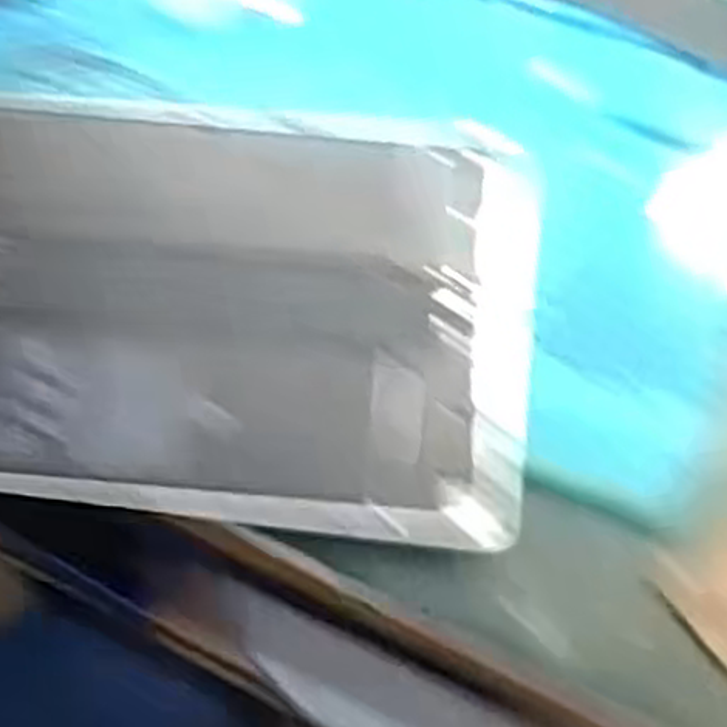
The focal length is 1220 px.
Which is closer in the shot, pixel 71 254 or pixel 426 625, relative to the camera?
pixel 426 625

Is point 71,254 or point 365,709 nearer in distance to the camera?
point 71,254

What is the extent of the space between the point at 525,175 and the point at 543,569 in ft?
0.52

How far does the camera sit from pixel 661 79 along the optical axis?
0.50 metres

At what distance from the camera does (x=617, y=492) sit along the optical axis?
39.3 cm

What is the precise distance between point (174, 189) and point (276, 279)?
0.188 feet

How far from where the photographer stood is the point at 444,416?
0.40 meters

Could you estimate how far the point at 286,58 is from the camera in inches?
19.51

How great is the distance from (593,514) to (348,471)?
7.8 cm

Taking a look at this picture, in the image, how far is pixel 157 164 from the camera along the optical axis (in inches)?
18.36

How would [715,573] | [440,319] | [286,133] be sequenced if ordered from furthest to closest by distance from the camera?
[286,133] > [440,319] > [715,573]

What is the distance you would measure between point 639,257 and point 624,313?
0.03m

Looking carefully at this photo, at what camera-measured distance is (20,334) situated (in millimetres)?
421

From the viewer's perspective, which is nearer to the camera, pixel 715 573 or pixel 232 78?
pixel 715 573

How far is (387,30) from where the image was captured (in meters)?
0.51

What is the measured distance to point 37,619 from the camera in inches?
21.63

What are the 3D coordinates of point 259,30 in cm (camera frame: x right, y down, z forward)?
(-4.2, -13.4, 50.1)

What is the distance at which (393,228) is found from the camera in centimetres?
44.7

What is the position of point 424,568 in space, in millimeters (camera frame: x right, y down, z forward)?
(19, 63, 377)

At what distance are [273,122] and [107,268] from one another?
9.1 cm

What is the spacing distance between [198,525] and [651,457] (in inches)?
5.82

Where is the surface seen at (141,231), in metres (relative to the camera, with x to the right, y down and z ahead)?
(-0.081, -0.048, 0.448)

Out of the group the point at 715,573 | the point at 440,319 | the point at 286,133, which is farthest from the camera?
the point at 286,133
